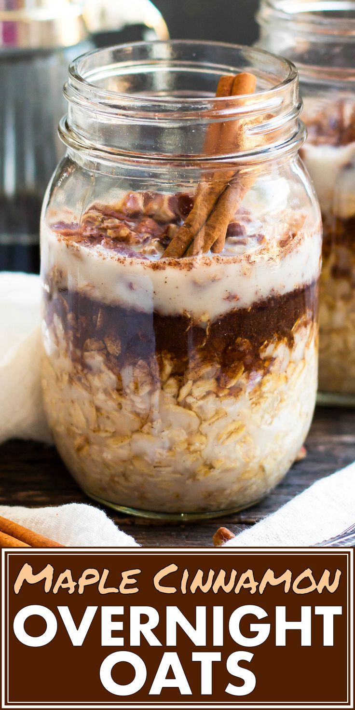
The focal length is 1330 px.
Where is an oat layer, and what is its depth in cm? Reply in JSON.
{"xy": [180, 419], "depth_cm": 38.7}
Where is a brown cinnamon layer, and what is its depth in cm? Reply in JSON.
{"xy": [180, 331], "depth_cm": 37.8}
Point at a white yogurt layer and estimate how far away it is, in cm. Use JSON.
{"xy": [186, 276], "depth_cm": 37.1}
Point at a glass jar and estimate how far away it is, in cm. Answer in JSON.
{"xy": [190, 311], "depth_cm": 37.6}
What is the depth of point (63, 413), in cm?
41.0
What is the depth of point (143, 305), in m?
0.376
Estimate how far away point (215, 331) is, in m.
0.380
